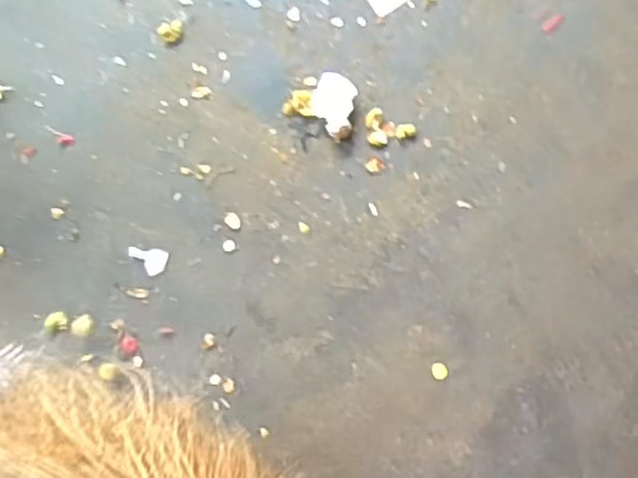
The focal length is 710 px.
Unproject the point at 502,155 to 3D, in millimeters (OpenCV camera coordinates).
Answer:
(284, -124, 1111)

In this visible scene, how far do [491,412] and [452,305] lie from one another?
171mm

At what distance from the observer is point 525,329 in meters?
1.046

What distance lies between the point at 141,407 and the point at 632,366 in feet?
2.272

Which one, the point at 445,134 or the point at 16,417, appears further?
the point at 445,134

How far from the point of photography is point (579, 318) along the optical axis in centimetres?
102.9

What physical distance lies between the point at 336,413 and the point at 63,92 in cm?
69.8

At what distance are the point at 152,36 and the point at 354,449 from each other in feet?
2.456

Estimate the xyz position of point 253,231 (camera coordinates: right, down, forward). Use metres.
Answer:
(-0.103, -0.007, 1.141)

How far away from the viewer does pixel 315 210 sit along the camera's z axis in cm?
113.1

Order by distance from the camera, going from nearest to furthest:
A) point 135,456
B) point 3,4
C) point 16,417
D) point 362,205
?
1. point 135,456
2. point 16,417
3. point 362,205
4. point 3,4

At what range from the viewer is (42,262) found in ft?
3.945

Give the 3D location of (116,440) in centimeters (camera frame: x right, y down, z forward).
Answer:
(-24.6, 24.8, 85.7)

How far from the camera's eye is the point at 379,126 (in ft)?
3.745

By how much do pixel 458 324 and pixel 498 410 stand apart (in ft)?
0.462

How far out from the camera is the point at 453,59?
3.802 ft

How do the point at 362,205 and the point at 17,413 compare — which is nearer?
the point at 17,413

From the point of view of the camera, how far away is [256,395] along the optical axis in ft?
3.641

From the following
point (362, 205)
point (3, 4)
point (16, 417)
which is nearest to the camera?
point (16, 417)

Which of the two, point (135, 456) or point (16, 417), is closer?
point (135, 456)

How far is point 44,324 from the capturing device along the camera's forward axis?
1.165 meters

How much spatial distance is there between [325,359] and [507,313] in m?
0.288

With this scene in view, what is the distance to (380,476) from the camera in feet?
3.456
